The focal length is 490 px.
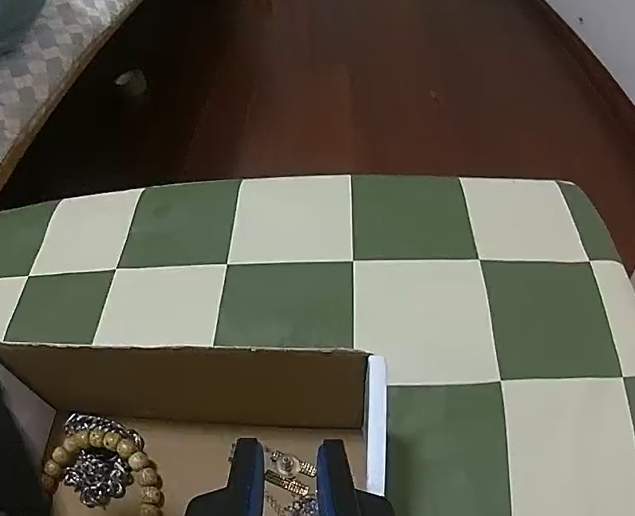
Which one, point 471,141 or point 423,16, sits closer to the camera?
point 471,141

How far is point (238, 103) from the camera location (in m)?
1.246

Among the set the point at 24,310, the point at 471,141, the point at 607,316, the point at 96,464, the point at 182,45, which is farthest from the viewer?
the point at 182,45

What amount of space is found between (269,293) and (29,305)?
0.167 m

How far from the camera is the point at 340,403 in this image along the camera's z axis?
20.1 centimetres

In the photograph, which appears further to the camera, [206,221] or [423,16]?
[423,16]

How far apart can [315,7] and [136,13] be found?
0.799 meters

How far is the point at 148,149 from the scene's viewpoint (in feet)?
3.781

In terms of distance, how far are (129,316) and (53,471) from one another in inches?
4.08

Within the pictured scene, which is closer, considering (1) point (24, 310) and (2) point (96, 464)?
(2) point (96, 464)

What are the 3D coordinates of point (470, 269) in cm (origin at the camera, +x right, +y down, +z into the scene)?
(9.0, 0.5, 28.1)

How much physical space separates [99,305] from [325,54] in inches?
50.74

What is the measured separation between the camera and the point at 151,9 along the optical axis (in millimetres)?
1860

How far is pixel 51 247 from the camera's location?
0.323 meters

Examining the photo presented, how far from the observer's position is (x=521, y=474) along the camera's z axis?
0.201 metres

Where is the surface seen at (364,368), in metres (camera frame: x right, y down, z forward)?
(0.018, 0.040, 0.178)

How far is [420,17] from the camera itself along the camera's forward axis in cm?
155.7

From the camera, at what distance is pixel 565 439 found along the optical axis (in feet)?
0.687

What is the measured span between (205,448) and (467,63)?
54.56 inches

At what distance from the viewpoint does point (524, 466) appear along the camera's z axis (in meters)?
0.203

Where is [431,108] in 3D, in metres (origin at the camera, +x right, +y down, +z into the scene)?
(0.285, -0.377, 1.171)

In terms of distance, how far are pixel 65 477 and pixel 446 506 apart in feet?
0.614

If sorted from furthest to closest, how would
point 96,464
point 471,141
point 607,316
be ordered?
point 471,141, point 607,316, point 96,464
